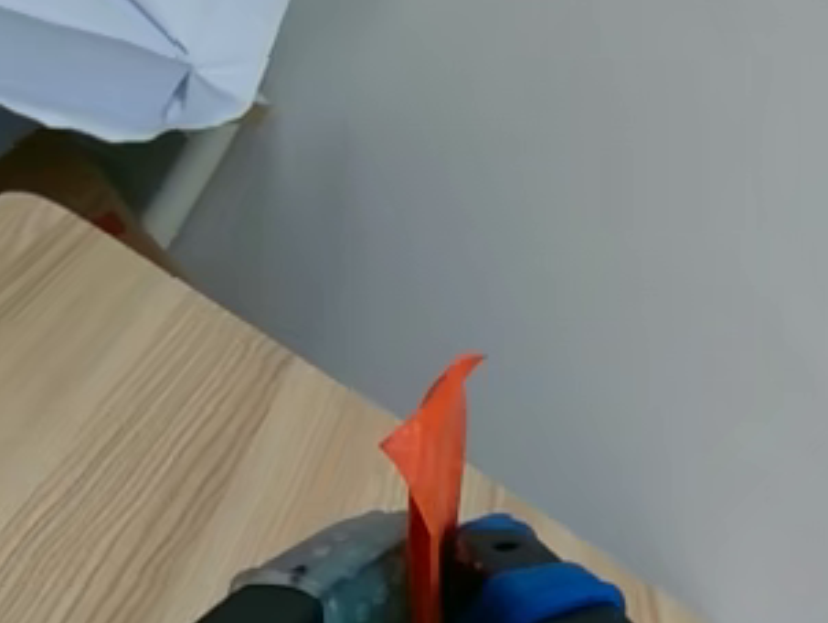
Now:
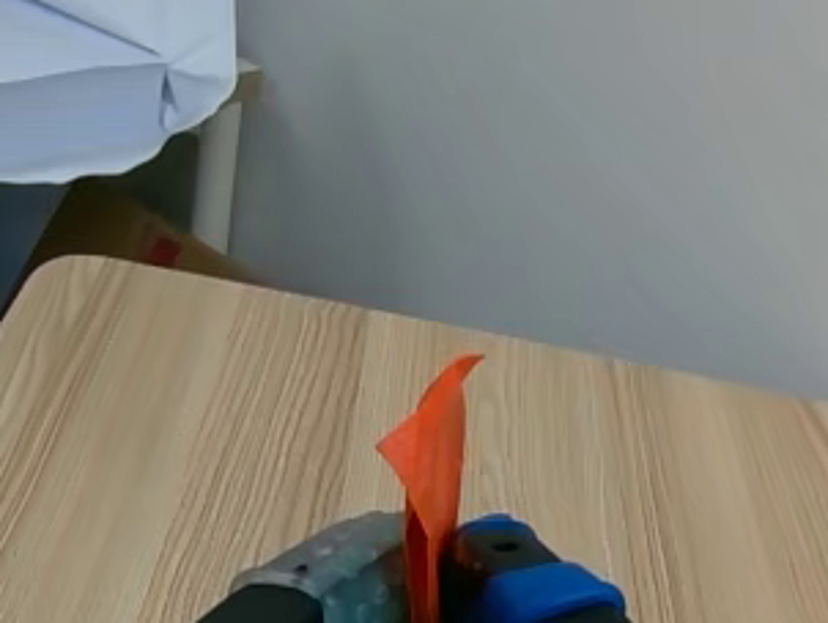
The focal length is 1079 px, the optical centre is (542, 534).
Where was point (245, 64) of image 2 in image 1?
[260, 96]
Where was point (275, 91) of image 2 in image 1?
[274, 128]
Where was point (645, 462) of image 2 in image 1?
hidden
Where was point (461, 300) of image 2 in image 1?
[373, 379]
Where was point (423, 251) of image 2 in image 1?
[356, 322]
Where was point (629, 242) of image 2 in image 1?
[544, 387]
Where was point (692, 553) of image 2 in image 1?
out of view
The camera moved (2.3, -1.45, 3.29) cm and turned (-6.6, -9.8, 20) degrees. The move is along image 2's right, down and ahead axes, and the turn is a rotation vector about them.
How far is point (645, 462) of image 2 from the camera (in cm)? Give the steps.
In image 1: hidden, so can't triangulate
Depth by eye: about 66.7 cm
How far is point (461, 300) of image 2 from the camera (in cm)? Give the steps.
In image 1: (373, 379)
Lens distortion: small
Without the rotation = (373, 379) rotated by (6.6, 9.8, -20) degrees = (489, 291)
Parallax in x = 489 - 461 = 28 px
Pixels from centre = 489 - 542 = -53 px
Depth = (focal length * move right - pixels from centre * move ahead) / parallax = (1079 * 2.3 - (-53) * 3.29) / 28 = (2481.7 - (-174.37)) / 28 = 2656.07 / 28 = 94.9 cm
